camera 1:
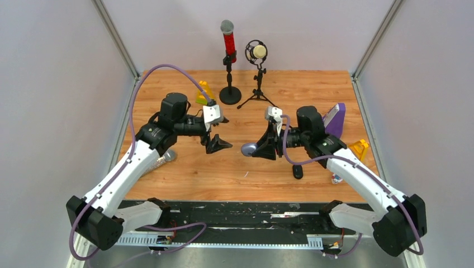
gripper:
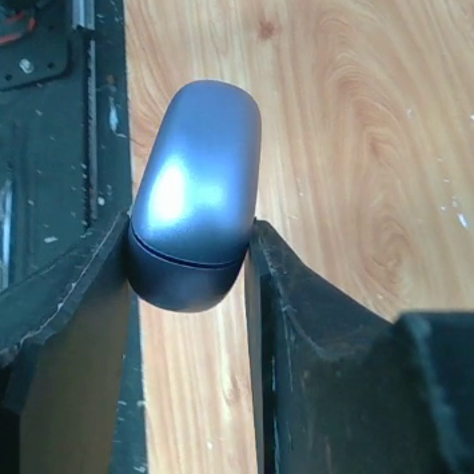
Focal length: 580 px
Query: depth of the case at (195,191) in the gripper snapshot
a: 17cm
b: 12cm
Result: b
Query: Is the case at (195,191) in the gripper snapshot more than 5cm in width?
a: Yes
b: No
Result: b
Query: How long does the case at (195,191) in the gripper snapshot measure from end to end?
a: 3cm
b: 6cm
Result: b
